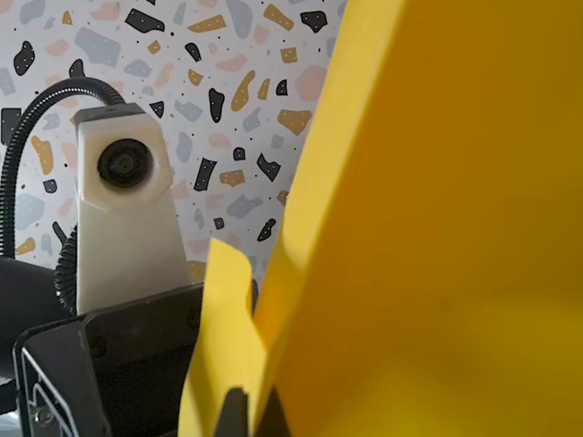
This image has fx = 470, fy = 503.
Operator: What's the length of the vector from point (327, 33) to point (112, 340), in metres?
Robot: 0.626
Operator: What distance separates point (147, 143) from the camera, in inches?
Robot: 7.2
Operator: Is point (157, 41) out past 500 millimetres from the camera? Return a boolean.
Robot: true
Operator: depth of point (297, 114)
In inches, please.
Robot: 29.1
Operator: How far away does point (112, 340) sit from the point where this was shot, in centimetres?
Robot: 18.5
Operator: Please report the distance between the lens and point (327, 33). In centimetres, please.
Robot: 70.9
